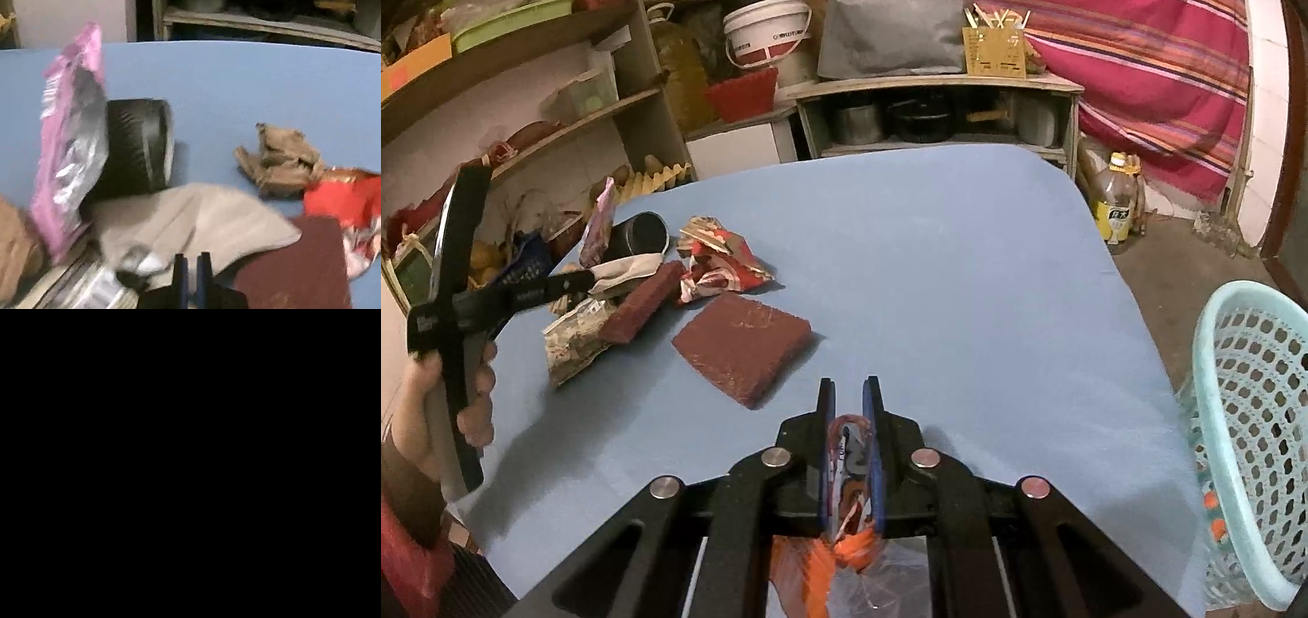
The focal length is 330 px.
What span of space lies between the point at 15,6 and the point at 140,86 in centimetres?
65.1

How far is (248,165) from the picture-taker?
21.1cm

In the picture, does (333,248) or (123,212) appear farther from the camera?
(123,212)

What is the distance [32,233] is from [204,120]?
0.546ft

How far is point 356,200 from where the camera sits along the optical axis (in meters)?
0.184

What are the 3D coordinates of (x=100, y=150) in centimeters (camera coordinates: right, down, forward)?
(-4.0, -0.2, 14.5)

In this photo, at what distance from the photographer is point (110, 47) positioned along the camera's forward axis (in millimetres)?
354

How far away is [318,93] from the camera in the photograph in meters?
0.309

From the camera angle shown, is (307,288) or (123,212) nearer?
(307,288)

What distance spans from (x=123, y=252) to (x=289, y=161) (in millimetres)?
113

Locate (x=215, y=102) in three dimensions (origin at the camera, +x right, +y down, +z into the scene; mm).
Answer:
(22, -46, 288)

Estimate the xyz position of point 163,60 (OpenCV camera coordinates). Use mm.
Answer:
(-28, -97, 336)

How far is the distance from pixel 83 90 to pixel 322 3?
3.022ft

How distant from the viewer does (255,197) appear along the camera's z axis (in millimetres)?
213

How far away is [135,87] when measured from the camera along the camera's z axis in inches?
11.84

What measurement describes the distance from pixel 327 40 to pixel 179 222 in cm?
87.8

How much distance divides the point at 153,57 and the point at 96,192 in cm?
20.0

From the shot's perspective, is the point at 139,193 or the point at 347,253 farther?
the point at 139,193

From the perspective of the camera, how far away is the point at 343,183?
0.653 feet

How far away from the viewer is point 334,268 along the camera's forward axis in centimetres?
14.3

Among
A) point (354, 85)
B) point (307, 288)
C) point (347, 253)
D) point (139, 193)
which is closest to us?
point (307, 288)

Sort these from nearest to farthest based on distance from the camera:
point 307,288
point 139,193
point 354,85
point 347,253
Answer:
point 307,288
point 347,253
point 139,193
point 354,85

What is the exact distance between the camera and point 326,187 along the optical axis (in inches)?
7.88
